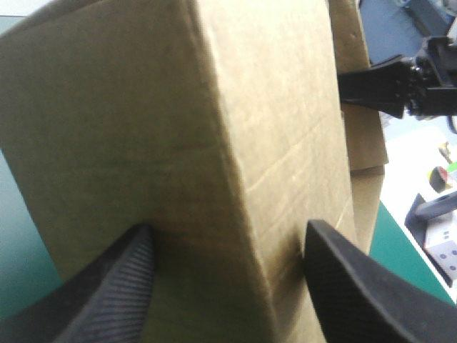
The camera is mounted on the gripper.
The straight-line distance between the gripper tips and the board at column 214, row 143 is 4.5 cm.
